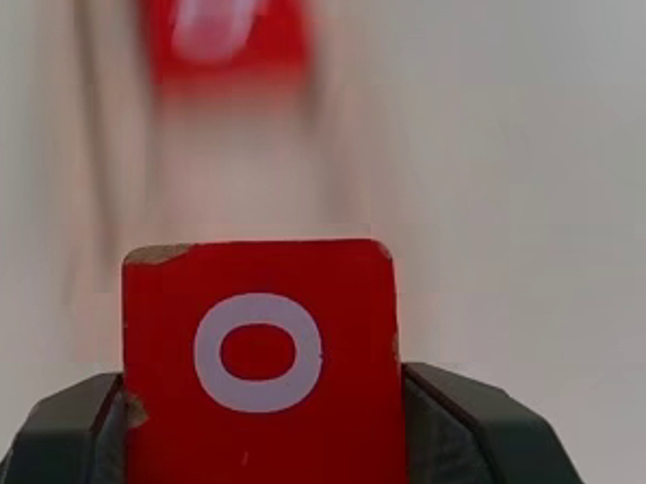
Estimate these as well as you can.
The distance between the camera and point column 308, row 133 comes out to 18.7 cm.
Comparing point column 131, row 476 and point column 330, row 96, the smaller distance from the camera belongs to point column 131, row 476.
Point column 128, row 31 lies at roughly 18.8 cm from the camera.
Judging by eye, point column 152, row 24 is 18.9 cm from the camera.
Point column 300, row 209 is at a depth of 18.2 cm.
A string stretched from point column 230, row 124 to point column 300, row 209 would measure 2.4 cm.
